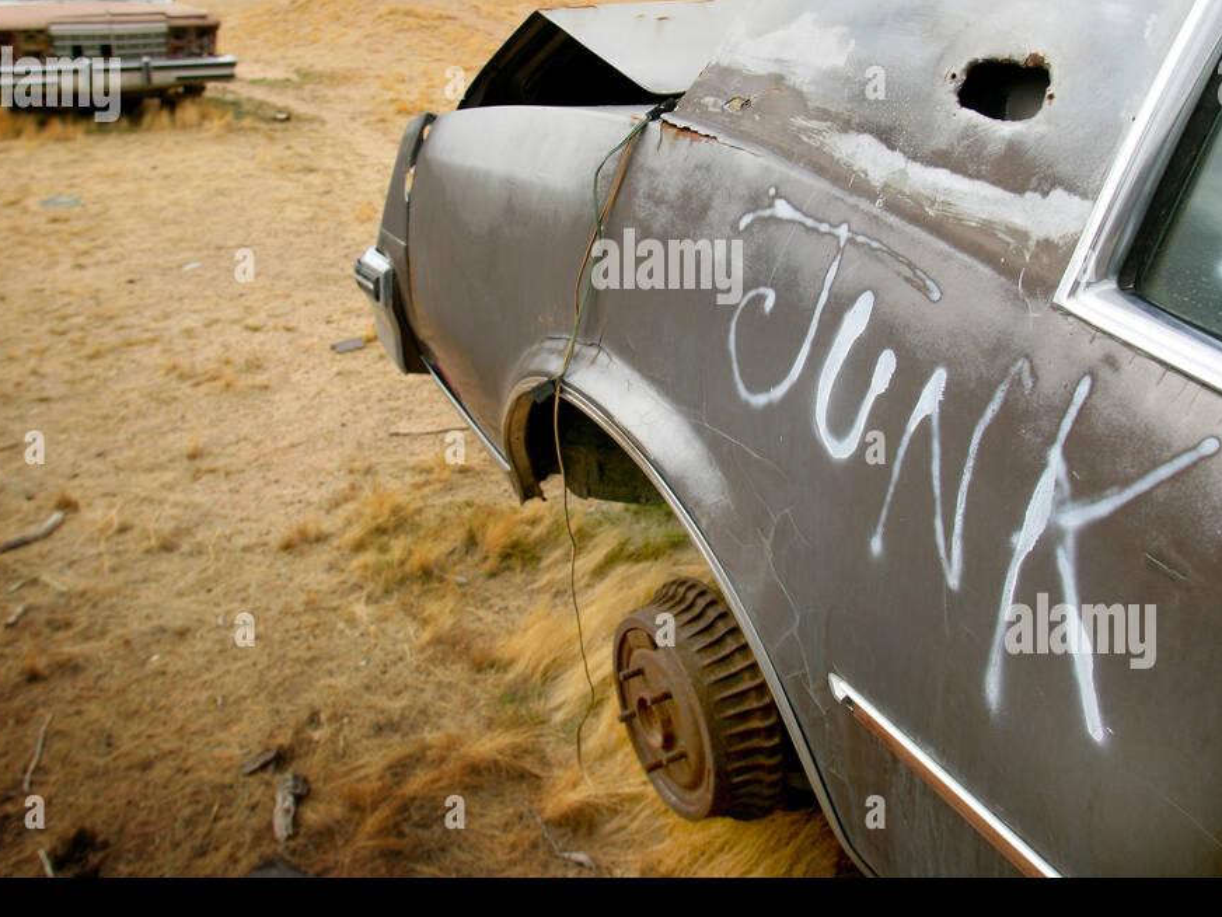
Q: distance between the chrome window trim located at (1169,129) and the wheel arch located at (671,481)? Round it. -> about 52 cm
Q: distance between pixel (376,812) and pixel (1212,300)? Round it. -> about 103 cm
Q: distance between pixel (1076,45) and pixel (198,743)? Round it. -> about 125 cm
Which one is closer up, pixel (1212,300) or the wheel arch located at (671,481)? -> pixel (1212,300)
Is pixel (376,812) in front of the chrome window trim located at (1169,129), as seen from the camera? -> nope
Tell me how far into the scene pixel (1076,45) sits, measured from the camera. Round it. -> about 81 cm
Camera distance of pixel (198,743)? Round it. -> about 140 cm
